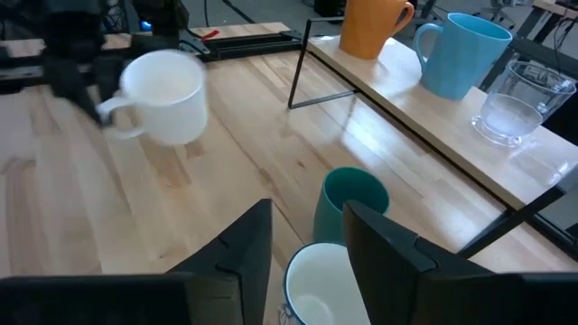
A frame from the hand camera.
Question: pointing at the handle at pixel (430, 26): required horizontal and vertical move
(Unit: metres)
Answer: Right by 0.189 metres and up by 0.088 metres.

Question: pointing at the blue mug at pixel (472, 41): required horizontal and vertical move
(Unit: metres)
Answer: Right by 0.229 metres and up by 0.068 metres.

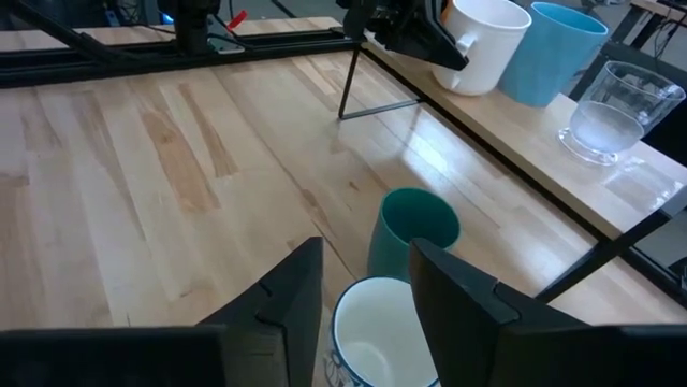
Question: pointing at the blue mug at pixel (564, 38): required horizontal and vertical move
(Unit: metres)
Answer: Right by 0.227 metres and up by 0.079 metres.

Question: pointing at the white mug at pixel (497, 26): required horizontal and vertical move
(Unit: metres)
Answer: Right by 0.149 metres and up by 0.089 metres.

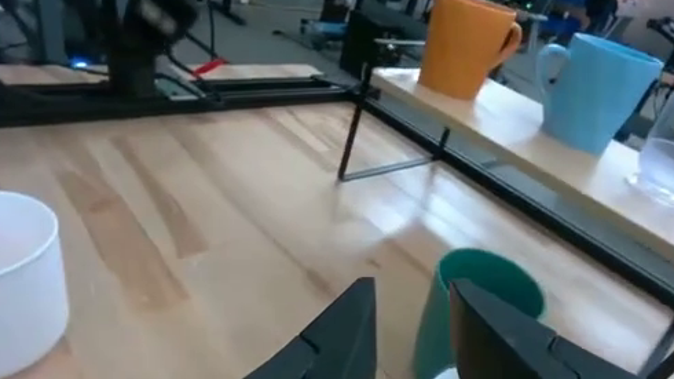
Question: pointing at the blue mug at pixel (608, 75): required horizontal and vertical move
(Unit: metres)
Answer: Right by 0.201 metres and up by 0.035 metres.

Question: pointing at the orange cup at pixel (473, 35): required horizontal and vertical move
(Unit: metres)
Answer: Right by 0.082 metres and up by 0.071 metres.

